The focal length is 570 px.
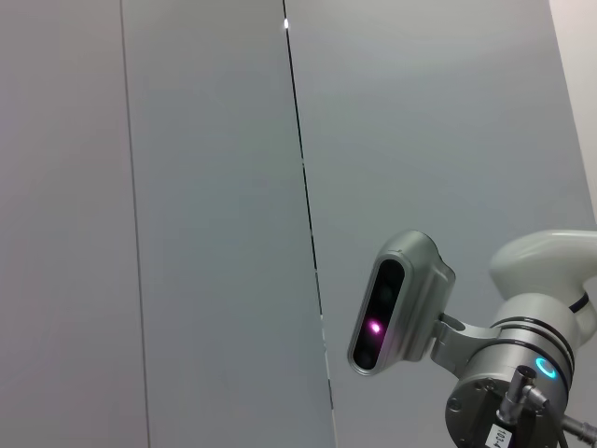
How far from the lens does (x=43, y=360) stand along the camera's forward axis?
426mm

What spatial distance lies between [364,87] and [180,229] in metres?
0.398

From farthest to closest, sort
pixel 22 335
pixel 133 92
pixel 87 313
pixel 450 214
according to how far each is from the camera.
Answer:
pixel 450 214
pixel 133 92
pixel 87 313
pixel 22 335

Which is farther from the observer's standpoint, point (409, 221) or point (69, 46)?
point (409, 221)

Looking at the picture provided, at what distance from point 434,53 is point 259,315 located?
443mm

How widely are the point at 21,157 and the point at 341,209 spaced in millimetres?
502

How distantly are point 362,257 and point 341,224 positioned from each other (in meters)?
0.058

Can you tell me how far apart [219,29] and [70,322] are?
437 millimetres

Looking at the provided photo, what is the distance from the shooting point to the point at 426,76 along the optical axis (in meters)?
0.812

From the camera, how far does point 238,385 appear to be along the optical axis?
64.0cm

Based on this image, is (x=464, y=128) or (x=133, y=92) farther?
(x=464, y=128)

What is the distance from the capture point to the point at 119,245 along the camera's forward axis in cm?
51.4

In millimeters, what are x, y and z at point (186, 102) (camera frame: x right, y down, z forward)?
(-119, -140, 639)

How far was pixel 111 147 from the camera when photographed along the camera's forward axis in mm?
524

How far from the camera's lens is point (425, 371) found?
2.619ft

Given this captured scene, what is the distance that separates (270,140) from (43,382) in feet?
1.557

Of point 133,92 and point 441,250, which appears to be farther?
point 441,250

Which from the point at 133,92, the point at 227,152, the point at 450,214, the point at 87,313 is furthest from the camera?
the point at 450,214

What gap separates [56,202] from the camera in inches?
18.11

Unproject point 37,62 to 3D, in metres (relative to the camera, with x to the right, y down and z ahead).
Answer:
(-0.206, -0.134, 0.465)

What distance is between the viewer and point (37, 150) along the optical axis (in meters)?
0.452

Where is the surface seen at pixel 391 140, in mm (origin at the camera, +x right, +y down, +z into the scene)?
(144, -126, 828)

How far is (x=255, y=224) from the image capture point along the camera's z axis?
2.396ft
